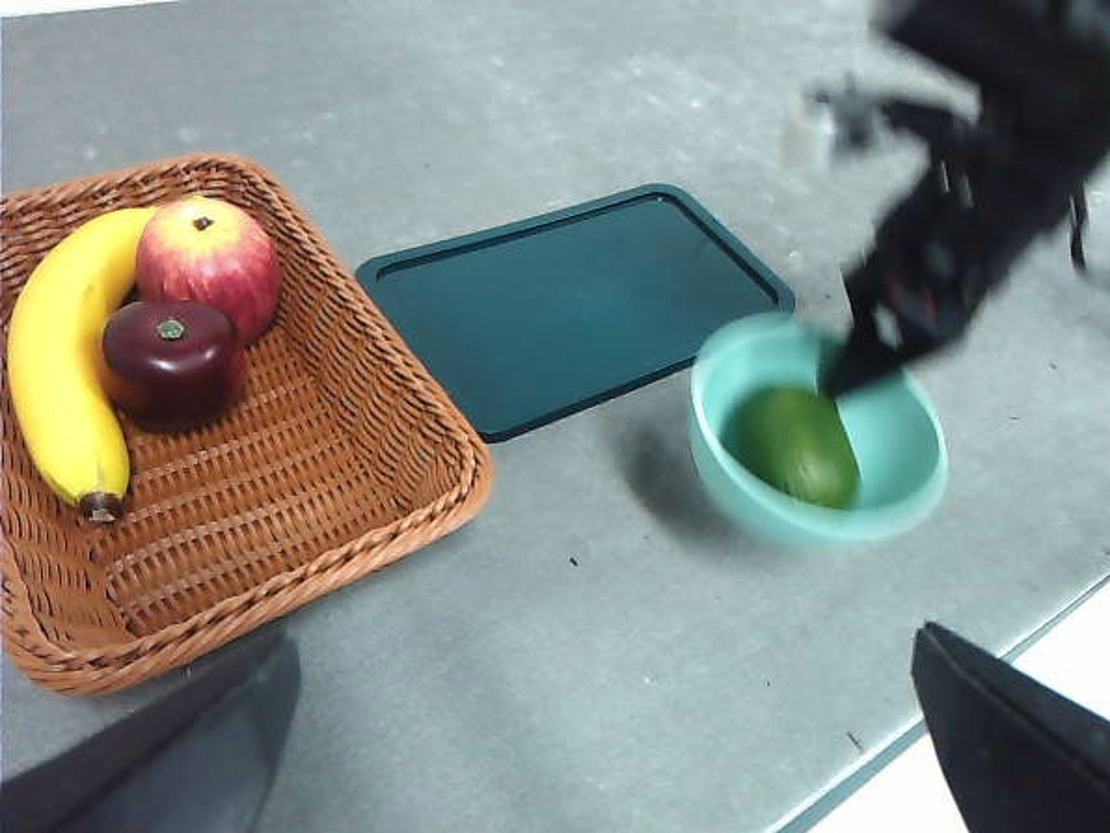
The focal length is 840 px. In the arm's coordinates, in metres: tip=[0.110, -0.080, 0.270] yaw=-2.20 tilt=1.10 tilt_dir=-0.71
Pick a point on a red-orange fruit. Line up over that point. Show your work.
Red-orange fruit: pixel (211, 259)
Where the gripper would land: below the picture
Gap right in the picture ≈ -0.175 m
Gap up in the picture ≈ 0.290 m
Picture right, in the arm's axes = (cos(yaw), sin(yaw)) = (cos(-2.20), sin(-2.20)) = (-0.589, -0.808)
Picture up, in the arm's axes = (-sin(yaw), cos(yaw)) = (0.808, -0.589)
Move = gap right × picture right + gap up × picture up = -0.175 × (-0.589, -0.808) + 0.290 × (0.808, -0.589) = (0.337, -0.029) m
Goal = tip + move = (0.110, -0.080) + (0.337, -0.029) = (0.447, -0.109) m
Distance to move = √(0.337² + (-0.029)²) = 0.338 m
Lined up already (within 0.02 m)? 0.338 ≥ 0.02, so no
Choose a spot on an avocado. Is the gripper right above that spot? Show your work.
Avocado: pixel (798, 442)
Where the gripper would land: below the picture
Gap right in the picture ≈ 0.118 m
Gap up in the picture ≈ 0.216 m
Picture right, in the arm's axes = (cos(yaw), sin(yaw)) = (cos(-2.20), sin(-2.20)) = (-0.589, -0.808)
Picture up, in the arm's axes = (-sin(yaw), cos(yaw)) = (0.808, -0.589)
Move = gap right × picture right + gap up × picture up = 0.118 × (-0.589, -0.808) + 0.216 × (0.808, -0.589) = (0.105, -0.223) m
Goal = tip + move = (0.110, -0.080) + (0.105, -0.223) = (0.215, -0.303) m
Distance to move = √(0.105² + (-0.223)²) = 0.246 m
Lined up (within 0.02 m)? 0.246 ≥ 0.02, so no
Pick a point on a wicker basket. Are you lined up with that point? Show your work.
Wicker basket: pixel (315, 485)
Where the gripper would land: below the picture
Gap right in the picture ≈ -0.114 m
Gap up in the picture ≈ 0.209 m
Picture right, in the arm's axes = (cos(yaw), sin(yaw)) = (cos(-2.20), sin(-2.20)) = (-0.589, -0.808)
Picture up, in the arm's axes = (-sin(yaw), cos(yaw)) = (0.808, -0.589)
Move = gap right × picture right + gap up × picture up = -0.114 × (-0.589, -0.808) + 0.209 × (0.808, -0.589) = (0.236, -0.031) m
Goal = tip + move = (0.110, -0.080) + (0.236, -0.031) = (0.346, -0.111) m
Distance to move = √(0.236² + (-0.031)²) = 0.238 m
Lined up (within 0.02 m)? 0.238 ≥ 0.02, so no
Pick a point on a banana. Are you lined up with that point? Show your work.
Banana: pixel (66, 364)
Where the gripper would land: below the picture
Gap right in the picture ≈ -0.227 m
Gap up in the picture ≈ 0.232 m
Picture right, in the arm's axes = (cos(yaw), sin(yaw)) = (cos(-2.20), sin(-2.20)) = (-0.589, -0.808)
Picture up, in the arm's axes = (-sin(yaw), cos(yaw)) = (0.808, -0.589)
Move = gap right × picture right + gap up × picture up = -0.227 × (-0.589, -0.808) + 0.232 × (0.808, -0.589) = (0.321, 0.047) m
Goal = tip + move = (0.110, -0.080) + (0.321, 0.047) = (0.431, -0.033) m
Distance to move = √(0.321² + 0.047²) = 0.324 m
Lined up (within 0.02 m)? 0.324 ≥ 0.02, so no
